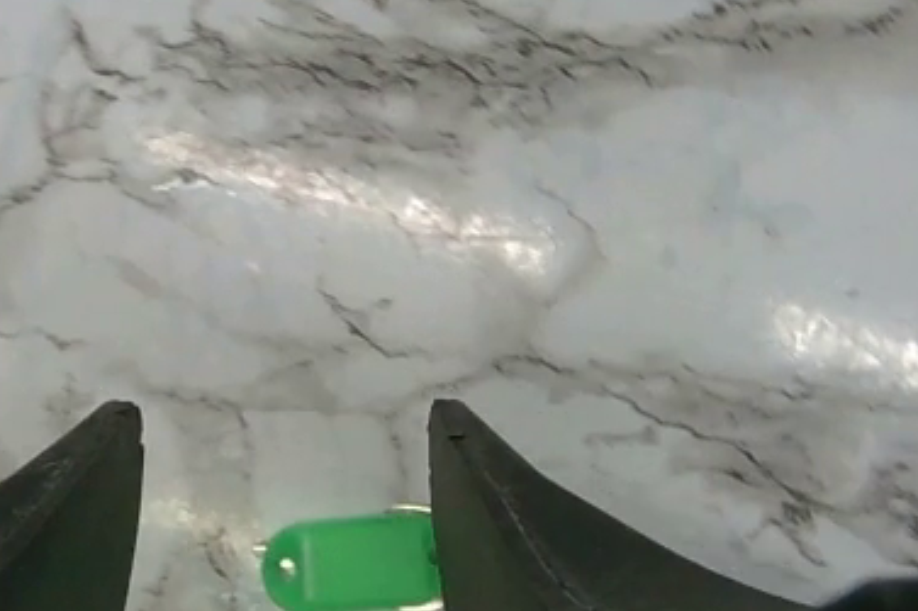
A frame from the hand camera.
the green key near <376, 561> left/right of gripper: Right.
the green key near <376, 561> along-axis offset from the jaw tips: 0.018 m.
